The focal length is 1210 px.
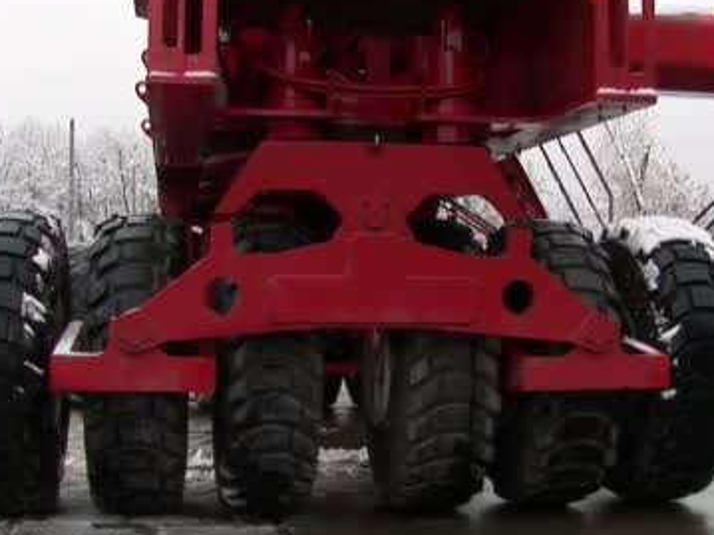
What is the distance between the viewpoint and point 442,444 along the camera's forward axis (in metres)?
5.07

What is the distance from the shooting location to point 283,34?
17.7 feet

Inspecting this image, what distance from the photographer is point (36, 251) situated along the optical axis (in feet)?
17.1

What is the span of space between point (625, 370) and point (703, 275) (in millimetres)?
773

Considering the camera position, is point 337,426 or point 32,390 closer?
point 32,390

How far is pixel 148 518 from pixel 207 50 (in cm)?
211

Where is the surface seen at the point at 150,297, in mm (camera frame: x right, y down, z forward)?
(-869, 125, 5066)

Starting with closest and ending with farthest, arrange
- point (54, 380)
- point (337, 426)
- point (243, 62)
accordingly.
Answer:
point (54, 380)
point (243, 62)
point (337, 426)

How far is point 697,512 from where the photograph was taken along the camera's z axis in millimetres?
5717

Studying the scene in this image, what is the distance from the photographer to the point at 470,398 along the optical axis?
5053mm

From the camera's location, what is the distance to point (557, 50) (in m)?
5.38

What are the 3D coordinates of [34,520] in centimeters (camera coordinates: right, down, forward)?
(-141, 111, 528)

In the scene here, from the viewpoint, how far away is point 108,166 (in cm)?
7846

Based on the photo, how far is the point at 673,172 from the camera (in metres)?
59.4

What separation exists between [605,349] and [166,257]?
1925 mm

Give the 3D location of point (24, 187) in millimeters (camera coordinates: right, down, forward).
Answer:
(-21610, -5175, 78578)

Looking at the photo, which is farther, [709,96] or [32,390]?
[709,96]

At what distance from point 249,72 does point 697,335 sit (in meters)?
2.31

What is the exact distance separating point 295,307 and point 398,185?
68cm

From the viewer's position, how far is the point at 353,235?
4.85 m

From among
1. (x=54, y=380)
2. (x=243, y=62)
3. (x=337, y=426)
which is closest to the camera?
(x=54, y=380)

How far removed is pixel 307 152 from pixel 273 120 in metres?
0.32

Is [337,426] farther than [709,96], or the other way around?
[337,426]
